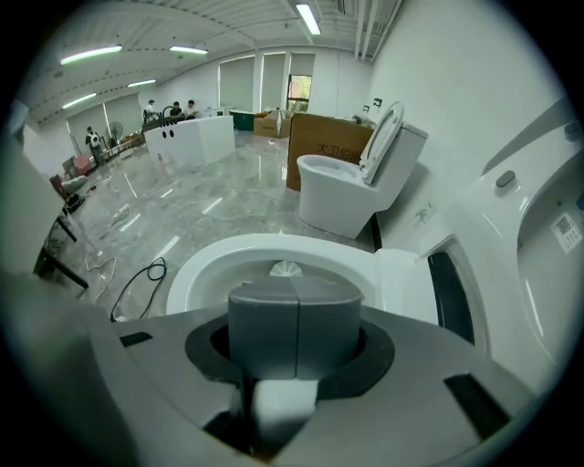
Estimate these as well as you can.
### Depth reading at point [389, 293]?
about 21 cm

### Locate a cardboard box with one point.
[328, 140]

